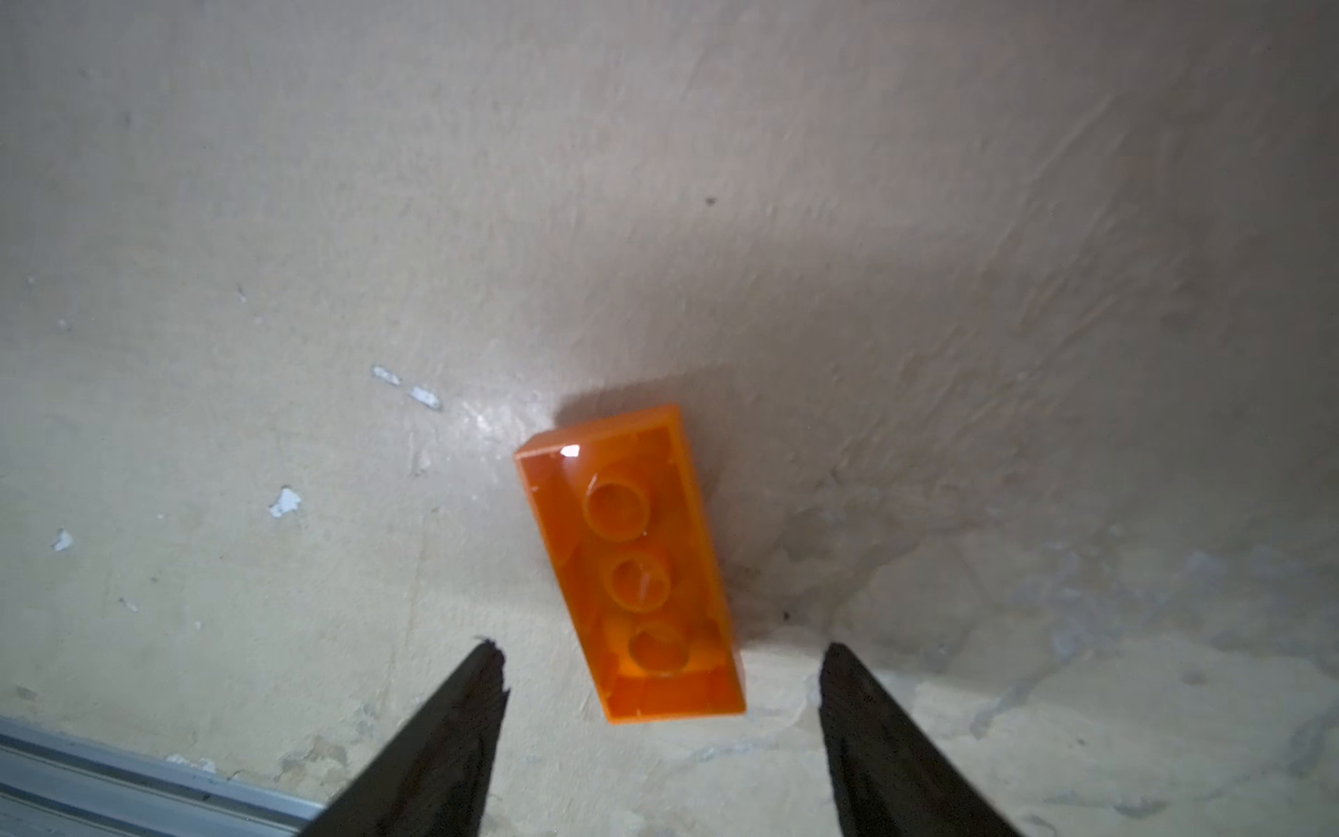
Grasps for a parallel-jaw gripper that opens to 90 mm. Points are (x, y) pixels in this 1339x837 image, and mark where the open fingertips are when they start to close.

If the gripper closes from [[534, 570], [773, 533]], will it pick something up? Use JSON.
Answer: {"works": true}

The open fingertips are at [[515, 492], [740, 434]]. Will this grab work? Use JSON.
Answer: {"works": true}

